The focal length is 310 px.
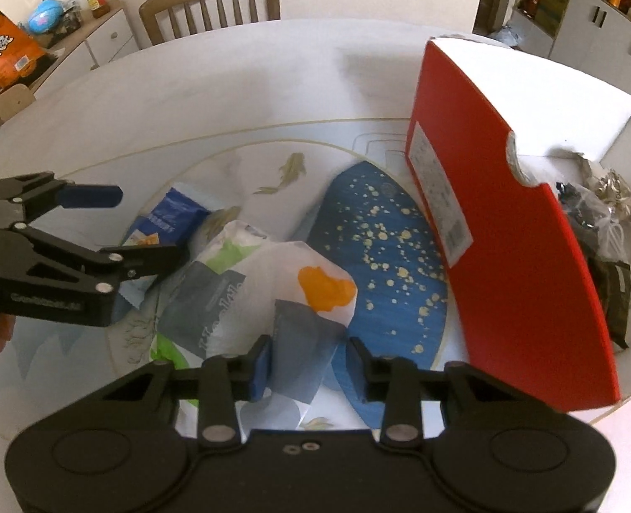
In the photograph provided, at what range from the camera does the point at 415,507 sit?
0.114ft

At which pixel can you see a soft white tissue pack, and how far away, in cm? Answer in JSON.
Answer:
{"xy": [276, 287], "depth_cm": 12.9}

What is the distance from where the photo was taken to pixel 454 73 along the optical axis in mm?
128

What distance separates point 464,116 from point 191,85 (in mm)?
294

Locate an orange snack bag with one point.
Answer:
[9,56]

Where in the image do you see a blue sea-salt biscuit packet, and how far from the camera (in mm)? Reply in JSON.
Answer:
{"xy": [172, 219], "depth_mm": 196}

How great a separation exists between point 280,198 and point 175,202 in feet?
0.248

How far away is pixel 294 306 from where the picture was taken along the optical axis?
0.411 ft

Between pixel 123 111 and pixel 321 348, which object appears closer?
pixel 321 348

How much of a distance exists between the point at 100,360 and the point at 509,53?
34.2 centimetres

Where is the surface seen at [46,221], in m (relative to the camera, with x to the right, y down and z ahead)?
(-0.238, -0.035, 0.199)

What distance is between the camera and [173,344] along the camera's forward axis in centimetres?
12.7

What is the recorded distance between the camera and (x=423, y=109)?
176mm

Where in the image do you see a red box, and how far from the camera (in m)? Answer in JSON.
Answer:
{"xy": [506, 257], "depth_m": 0.121}

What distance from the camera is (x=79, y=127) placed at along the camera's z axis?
0.265 meters

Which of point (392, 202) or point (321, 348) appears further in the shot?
point (392, 202)

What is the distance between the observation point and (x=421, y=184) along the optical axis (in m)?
0.207

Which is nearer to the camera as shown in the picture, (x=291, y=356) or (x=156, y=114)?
(x=291, y=356)

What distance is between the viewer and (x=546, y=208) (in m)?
0.089

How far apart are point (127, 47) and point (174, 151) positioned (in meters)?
0.988

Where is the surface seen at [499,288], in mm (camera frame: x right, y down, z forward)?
(87, 14, 128)
